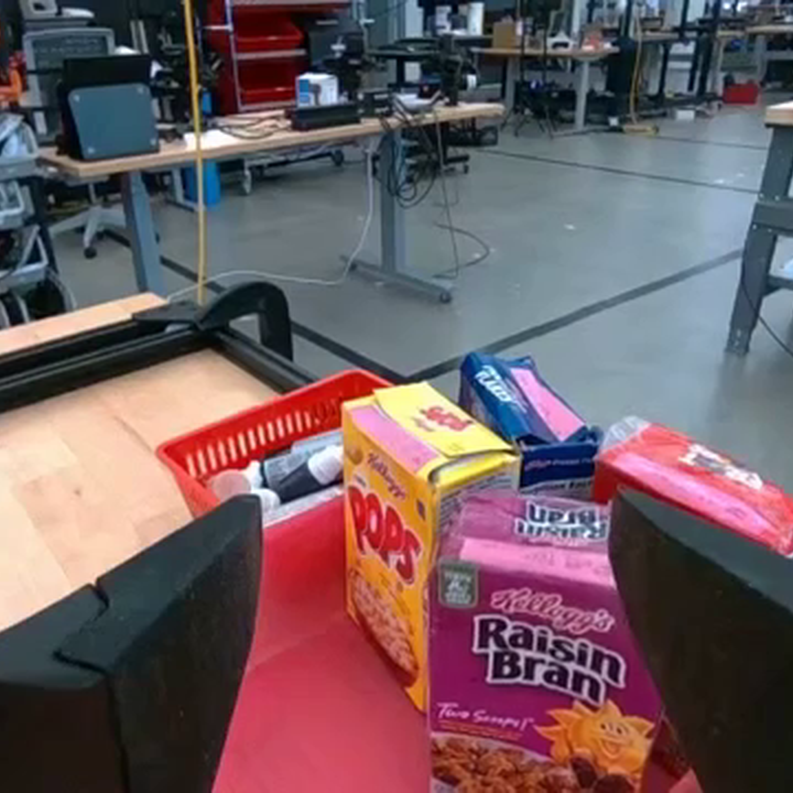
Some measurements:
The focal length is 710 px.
**Question:** Moving forward 0.08 m, would the gripper's fingertips stop short of the yellow box near (428, 454)? Answer in JSON.
**Answer:** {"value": true}

**Question:** From the wrist camera's view, toward which side should the pink Raisin Bran box near (545, 701) be moved to get in line with the gripper? Answer in JSON.
**Answer:** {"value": "left"}

**Question:** Should the gripper move down or up in the image to line up with the pink Raisin Bran box near (545, 701)? Answer in JSON.
**Answer:** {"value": "down"}

**Question:** If the robot picked up the pink Raisin Bran box near (545, 701) and carried it over to the yellow box near (428, 454), would it move up or down in the image? Answer in JSON.
**Answer:** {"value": "up"}

